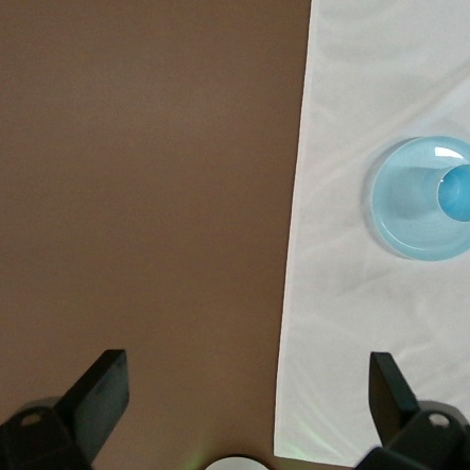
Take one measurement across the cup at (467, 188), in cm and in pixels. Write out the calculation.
Real size ≈ 8.4 cm
Edges: (467, 164), (467, 221)
Size in pixels = 221 − 164 = 57 px
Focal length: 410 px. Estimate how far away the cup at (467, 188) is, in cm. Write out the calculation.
Depth = focal length × real size / size in pixels = 410 × 8.4 / 57 = 60.4 cm
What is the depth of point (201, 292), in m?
0.652
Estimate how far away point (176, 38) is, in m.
0.590
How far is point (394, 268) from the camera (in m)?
0.635
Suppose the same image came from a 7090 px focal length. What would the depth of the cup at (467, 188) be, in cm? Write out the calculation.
Depth = focal length × real size / size in pixels = 7090 × 8.4 / 57 = 1044.8 cm
